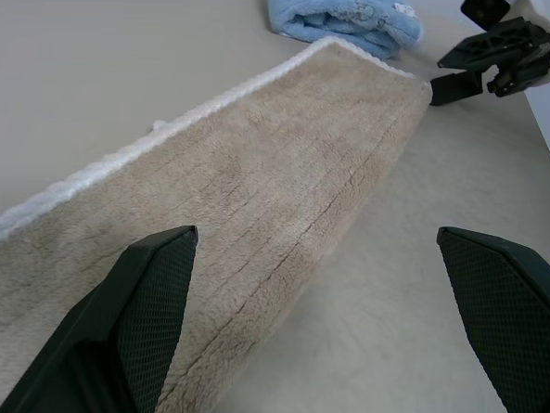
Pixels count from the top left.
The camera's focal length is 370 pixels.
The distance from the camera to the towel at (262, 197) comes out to 0.186 metres.
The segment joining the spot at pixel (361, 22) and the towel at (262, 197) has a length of 0.241 metres.
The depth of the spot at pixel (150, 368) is 0.071 metres.
